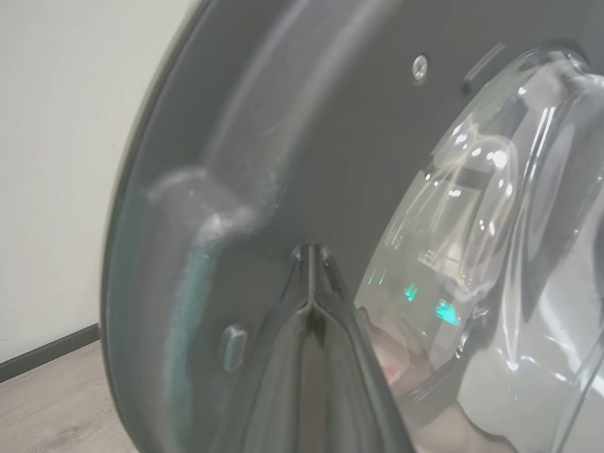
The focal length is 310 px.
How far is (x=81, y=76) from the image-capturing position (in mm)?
589

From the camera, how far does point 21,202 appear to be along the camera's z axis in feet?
2.003

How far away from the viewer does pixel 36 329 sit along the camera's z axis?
0.726 m

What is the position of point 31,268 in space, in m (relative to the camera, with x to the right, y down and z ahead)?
(-0.568, 0.089, 0.669)

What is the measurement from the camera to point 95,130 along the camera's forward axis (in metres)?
0.644

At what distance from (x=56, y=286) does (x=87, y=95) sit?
428 mm

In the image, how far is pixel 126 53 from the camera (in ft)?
2.027

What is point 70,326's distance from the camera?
77.6 centimetres

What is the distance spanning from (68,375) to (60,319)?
13.1cm

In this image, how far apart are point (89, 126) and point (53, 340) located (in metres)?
0.517

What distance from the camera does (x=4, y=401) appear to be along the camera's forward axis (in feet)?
2.153

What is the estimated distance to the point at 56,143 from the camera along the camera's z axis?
0.609 m

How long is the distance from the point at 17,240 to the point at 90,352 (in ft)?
1.049

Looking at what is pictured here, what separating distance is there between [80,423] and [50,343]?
0.252 metres

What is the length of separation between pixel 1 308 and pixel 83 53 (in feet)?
1.803

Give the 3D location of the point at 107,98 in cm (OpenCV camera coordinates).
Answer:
(-39.2, -25.9, 63.3)

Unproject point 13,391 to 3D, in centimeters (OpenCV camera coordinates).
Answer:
(-62.5, 35.7, 68.1)

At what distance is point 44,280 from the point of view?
695mm
